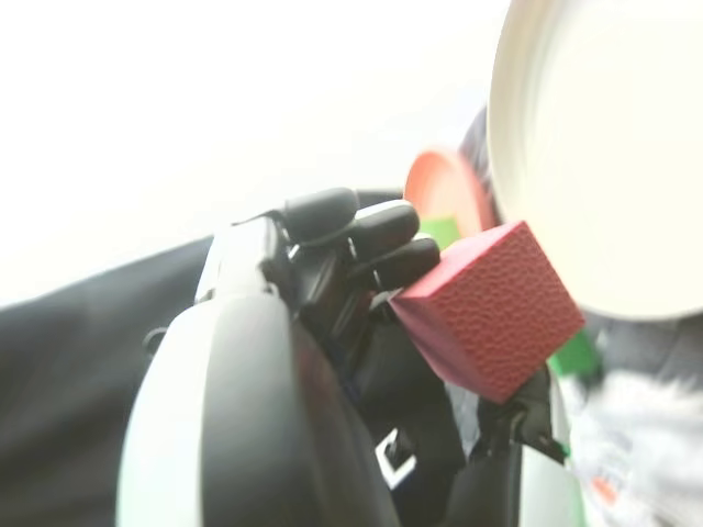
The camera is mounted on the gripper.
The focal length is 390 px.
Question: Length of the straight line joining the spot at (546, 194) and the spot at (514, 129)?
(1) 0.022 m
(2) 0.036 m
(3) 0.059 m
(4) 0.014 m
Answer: 3

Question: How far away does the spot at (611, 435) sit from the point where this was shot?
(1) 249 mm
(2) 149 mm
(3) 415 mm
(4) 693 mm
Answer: 1

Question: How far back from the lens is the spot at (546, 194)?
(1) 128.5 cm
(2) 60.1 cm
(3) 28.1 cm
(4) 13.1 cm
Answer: 3

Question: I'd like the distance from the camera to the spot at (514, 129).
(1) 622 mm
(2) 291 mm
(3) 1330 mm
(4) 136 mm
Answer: 2

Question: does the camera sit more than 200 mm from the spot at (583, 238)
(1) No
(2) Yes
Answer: 2

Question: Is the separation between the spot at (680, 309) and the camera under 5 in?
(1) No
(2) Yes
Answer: 1

